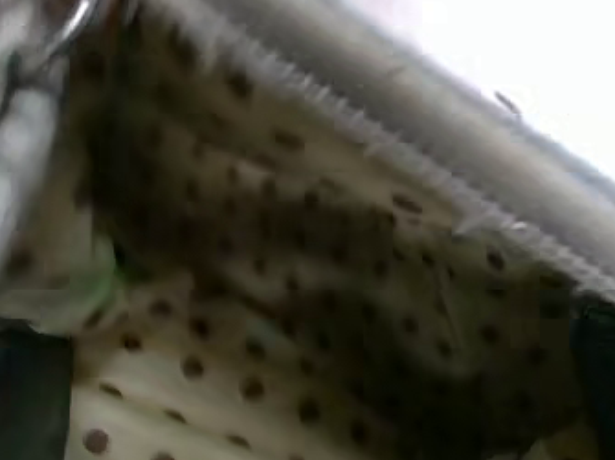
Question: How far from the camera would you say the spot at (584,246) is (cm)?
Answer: That's 5.8 cm.

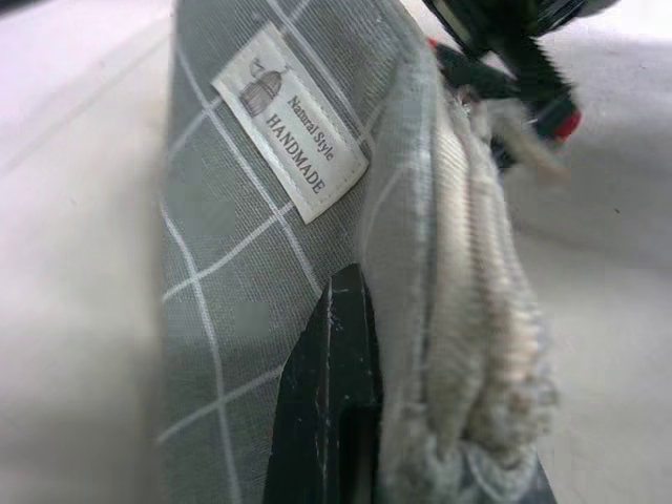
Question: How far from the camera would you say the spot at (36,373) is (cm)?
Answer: That's 12.1 cm.

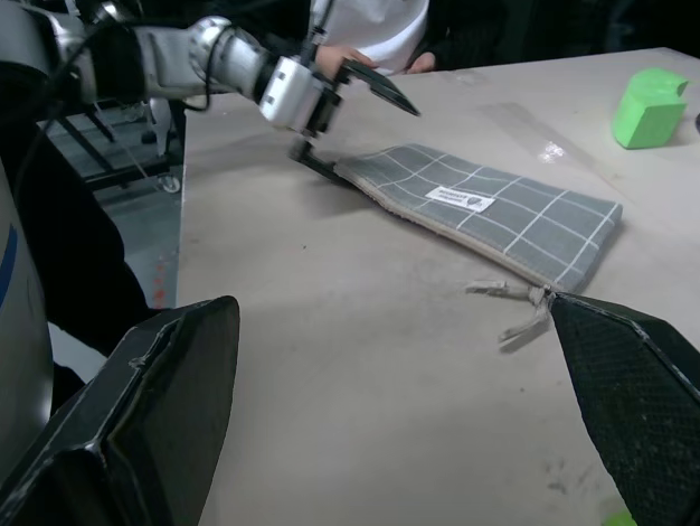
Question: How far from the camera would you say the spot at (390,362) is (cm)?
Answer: That's 25.4 cm.

